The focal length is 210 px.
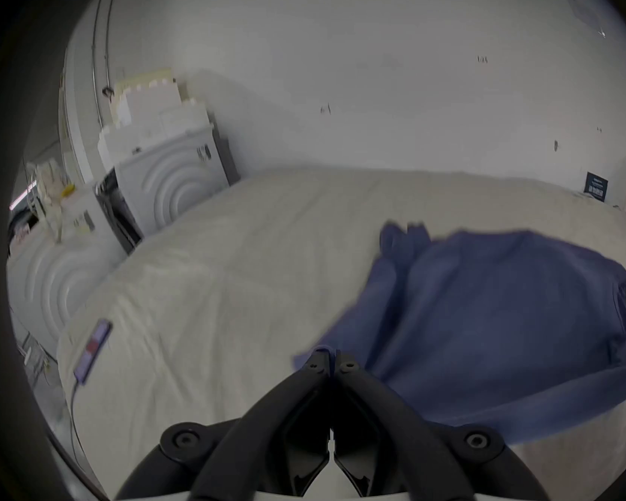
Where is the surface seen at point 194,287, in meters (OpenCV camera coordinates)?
(-0.223, 0.066, 0.355)

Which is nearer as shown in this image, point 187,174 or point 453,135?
point 453,135

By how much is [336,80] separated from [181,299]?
909 mm

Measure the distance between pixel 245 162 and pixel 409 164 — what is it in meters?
0.88

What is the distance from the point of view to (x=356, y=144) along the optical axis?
821 millimetres

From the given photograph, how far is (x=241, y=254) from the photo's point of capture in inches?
16.13

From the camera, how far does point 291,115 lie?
0.86m

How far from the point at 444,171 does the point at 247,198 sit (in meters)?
0.75

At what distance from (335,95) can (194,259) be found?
2.623 ft

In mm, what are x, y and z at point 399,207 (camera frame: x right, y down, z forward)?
(200, -103, 459)

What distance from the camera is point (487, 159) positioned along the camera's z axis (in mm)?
584

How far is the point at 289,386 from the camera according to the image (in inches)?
2.82

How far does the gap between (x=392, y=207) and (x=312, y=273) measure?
26.8 cm

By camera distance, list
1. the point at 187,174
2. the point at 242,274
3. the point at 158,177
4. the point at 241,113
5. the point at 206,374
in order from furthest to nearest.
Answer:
the point at 241,113 > the point at 187,174 > the point at 158,177 > the point at 242,274 > the point at 206,374

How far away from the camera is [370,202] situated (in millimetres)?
503

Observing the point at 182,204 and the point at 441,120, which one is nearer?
the point at 441,120

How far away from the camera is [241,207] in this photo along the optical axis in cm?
63.5

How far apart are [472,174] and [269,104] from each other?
3.090 feet

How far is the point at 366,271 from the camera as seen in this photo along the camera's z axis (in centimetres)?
30.4

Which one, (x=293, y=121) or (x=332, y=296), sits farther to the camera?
(x=293, y=121)

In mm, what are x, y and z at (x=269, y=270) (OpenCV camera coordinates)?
(-73, 33, 350)

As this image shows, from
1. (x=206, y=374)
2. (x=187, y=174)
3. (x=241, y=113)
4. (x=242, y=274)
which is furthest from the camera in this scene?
(x=241, y=113)

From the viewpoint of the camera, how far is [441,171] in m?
0.71
